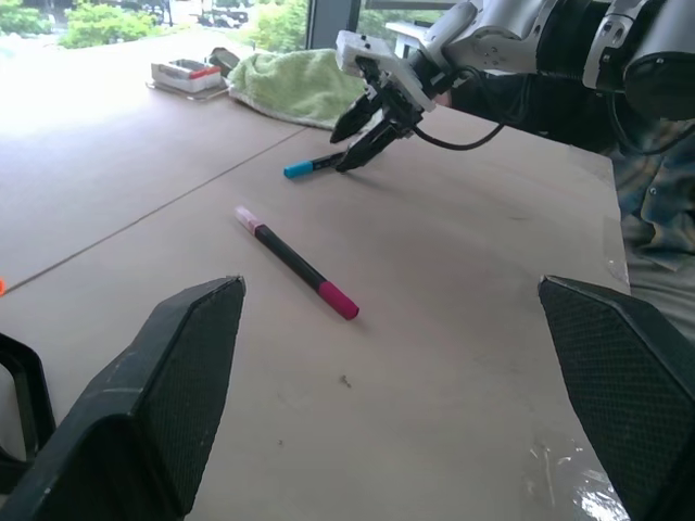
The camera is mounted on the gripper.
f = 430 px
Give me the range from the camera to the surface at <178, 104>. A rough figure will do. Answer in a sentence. It's roughly 541 mm from the lens.
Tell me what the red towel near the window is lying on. The towel near the window is green, not red, and it's lying on the table.
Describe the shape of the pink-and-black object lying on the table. Long, thin cylinder
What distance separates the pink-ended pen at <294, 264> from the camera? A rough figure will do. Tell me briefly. Roughly 307 mm from the viewpoint.
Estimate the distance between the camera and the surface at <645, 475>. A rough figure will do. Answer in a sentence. Its depth is about 65 mm.
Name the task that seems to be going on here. Robot arms picking up pens or markers
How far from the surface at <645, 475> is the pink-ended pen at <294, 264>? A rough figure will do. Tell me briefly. Estimated: 258 mm.
